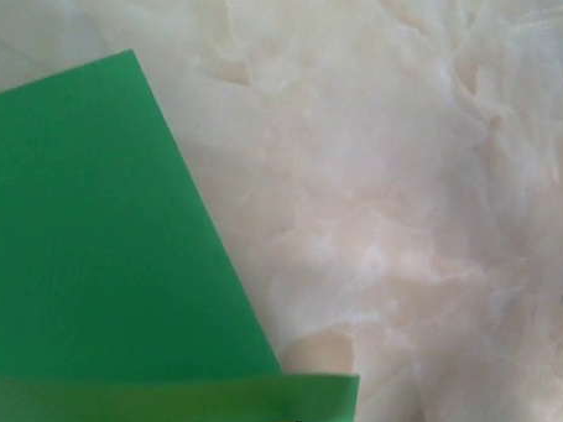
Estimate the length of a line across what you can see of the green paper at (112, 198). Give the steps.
True size ≈ 6.2 cm
Edges: (112, 57), (112, 380)
Size in pixels = 380 − 57 = 323 px
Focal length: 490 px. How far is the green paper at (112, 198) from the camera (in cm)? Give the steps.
Depth = focal length × true size / size in pixels = 490 × 6.2 / 323 = 9.4 cm
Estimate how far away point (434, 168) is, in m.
0.153
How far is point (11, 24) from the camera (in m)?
0.079
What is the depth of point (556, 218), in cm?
21.0
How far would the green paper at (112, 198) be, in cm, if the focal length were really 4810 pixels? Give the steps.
Depth = focal length × true size / size in pixels = 4810 × 6.2 / 323 = 92.3 cm
